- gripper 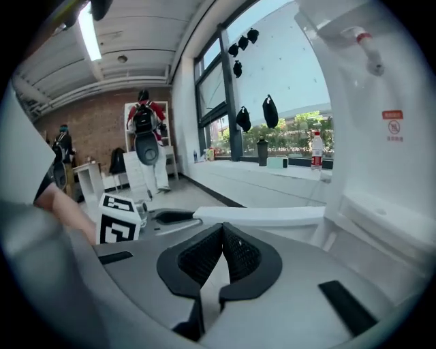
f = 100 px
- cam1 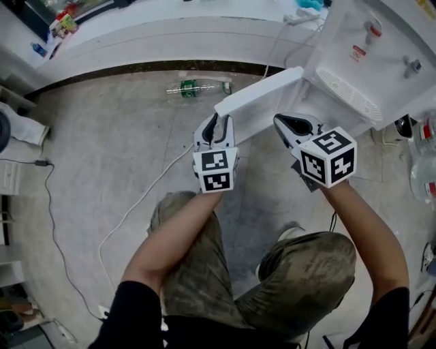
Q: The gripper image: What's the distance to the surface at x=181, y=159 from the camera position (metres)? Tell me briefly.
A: It's 2.168 m away.
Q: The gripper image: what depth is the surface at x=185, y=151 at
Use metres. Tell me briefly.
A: Looks like 1.844 m.
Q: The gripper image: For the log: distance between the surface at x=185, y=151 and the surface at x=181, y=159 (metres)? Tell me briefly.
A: roughly 0.396 m
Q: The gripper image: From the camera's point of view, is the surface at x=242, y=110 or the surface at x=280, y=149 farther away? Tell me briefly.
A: It would be the surface at x=242, y=110.
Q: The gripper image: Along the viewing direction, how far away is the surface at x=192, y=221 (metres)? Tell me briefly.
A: I'd estimate 0.192 m.
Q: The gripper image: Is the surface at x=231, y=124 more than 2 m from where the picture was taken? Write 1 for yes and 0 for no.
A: 0
